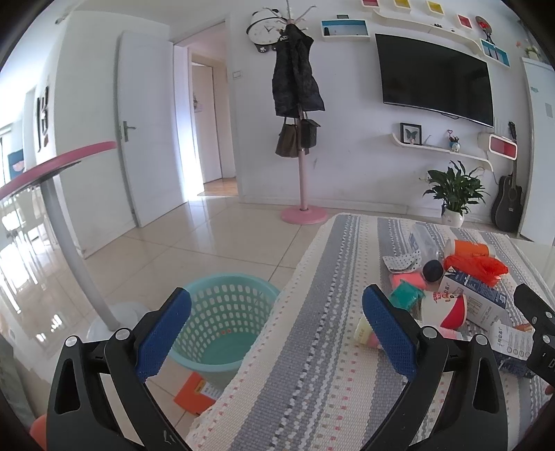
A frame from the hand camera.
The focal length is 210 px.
Q1. Looking at this photo, is the spot at (433, 100) or the spot at (358, 330) farther from where the picture was taken? Format: JSON
A1. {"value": "spot at (433, 100)"}

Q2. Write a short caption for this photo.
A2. A gripper reaches over a patterned rug with a pile of assorted items in a bright room.

Q3. Tell me the distance between the camera and the coat stand at (302, 179). [m] Format: JSON
A3. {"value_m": 1.573}

Q4. Looking at this photo, what's the depth of the orange packet at (196, 396), in m? Format: JSON
A4. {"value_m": 0.412}

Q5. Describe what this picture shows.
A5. Two dark gripper fingers are in the foreground of a white-walled room with a tiled floor, where a green basket sits near a pile of packets and boxes, with a coat stand, a wall-mounted screen and a plant behind.

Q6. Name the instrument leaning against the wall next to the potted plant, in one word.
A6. Guitar

Q7. Looking at this photo, what's the depth of the teal basket at (225, 312), in m? Format: JSON
A7. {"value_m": 0.534}

